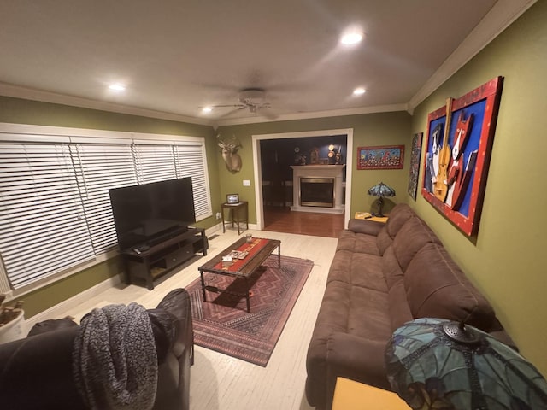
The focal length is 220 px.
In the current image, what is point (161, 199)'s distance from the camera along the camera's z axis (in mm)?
3379

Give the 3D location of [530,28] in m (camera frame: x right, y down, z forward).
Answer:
(1.22, -0.84, 1.06)

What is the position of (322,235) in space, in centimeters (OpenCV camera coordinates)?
(104, 64, 471)

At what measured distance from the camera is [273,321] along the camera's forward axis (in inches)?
90.7

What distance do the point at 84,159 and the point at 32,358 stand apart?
268cm

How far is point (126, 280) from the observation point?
3.12 meters

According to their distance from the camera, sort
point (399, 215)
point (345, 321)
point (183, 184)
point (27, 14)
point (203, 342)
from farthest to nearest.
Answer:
point (183, 184) > point (399, 215) > point (203, 342) > point (345, 321) > point (27, 14)

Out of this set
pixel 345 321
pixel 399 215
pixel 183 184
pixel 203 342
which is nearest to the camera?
pixel 345 321

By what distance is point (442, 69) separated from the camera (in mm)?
2066

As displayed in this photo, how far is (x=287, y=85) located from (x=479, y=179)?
1.96 metres

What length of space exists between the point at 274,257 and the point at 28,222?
2959mm

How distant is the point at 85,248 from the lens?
273cm

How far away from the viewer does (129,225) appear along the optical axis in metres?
2.94

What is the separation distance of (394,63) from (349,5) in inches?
42.4

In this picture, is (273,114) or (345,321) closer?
(345,321)

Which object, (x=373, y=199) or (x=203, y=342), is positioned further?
(x=373, y=199)

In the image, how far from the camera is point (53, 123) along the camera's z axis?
2.42 meters

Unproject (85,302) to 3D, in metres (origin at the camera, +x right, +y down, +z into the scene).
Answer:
(-2.32, 1.21, 2.76)

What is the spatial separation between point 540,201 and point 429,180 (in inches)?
62.4

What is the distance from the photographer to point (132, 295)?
2855 mm

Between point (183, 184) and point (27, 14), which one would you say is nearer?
point (27, 14)

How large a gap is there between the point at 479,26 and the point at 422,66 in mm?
689

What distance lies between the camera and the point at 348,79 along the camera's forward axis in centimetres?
233
